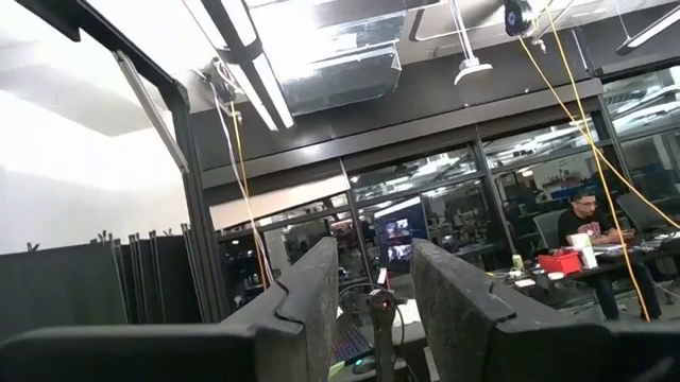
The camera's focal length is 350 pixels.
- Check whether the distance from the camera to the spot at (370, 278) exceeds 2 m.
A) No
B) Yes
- B) Yes
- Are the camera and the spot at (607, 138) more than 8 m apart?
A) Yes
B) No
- B) No
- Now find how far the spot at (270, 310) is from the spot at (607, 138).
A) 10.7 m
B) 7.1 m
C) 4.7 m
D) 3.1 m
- C) 4.7 m
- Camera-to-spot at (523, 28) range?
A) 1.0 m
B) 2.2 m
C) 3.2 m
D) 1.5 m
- C) 3.2 m
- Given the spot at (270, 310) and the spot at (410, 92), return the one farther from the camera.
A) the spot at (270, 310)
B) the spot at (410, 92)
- B) the spot at (410, 92)
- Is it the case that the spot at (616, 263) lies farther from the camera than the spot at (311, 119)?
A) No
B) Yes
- A) No
